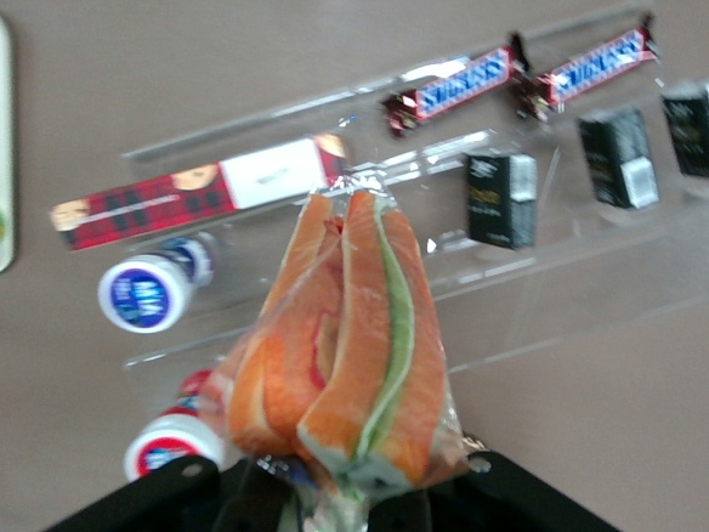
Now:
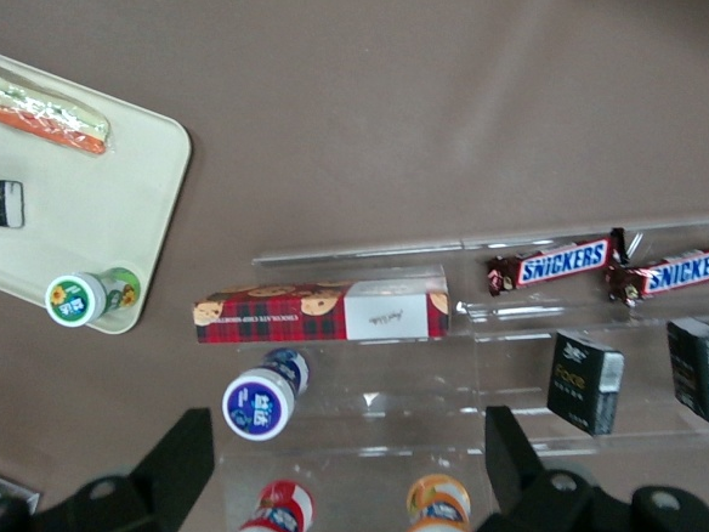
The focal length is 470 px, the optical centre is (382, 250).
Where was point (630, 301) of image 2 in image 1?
[541, 115]
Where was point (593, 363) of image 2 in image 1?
[503, 172]
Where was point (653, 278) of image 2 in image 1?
[560, 84]
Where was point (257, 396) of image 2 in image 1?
[142, 283]
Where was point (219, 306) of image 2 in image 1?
[82, 204]
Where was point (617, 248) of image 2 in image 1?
[518, 58]
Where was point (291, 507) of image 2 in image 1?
[209, 390]
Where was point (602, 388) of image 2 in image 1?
[516, 196]
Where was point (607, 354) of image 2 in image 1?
[515, 157]
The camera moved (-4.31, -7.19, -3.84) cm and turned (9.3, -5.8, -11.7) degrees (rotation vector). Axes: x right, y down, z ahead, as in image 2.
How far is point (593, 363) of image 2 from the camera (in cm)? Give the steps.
Same point in image 1: (503, 172)
Lens distortion: small
With the camera's turn undone = (503, 172) rotated by (-9.3, 5.8, 11.7) degrees = (560, 279)
Parallax in y = 279 − 363 = -84 px
Pixels from centre = 279 − 250 = 29 px
Depth = (focal length × move down − pixels from centre × move ahead) ÷ parallax = (470 × (-7.19) − 29 × (-3.84)) ÷ (-84) = (-3379.3 − (-111.36)) ÷ (-84) = -3267.94 ÷ (-84) = 38.9 cm
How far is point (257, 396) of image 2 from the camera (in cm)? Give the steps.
Same point in image 1: (142, 283)
Lens distortion: small
With the camera's turn undone = (142, 283) rotated by (-9.3, 5.8, 11.7) degrees = (186, 314)
Parallax in y = 314 − 396 = -82 px
Pixels from centre = 314 − 250 = 64 px
Depth = (focal length × move down − pixels from centre × move ahead) ÷ parallax = (470 × (-7.19) − 64 × (-3.84)) ÷ (-82) = (-3379.3 − (-245.76)) ÷ (-82) = -3133.54 ÷ (-82) = 38.2 cm
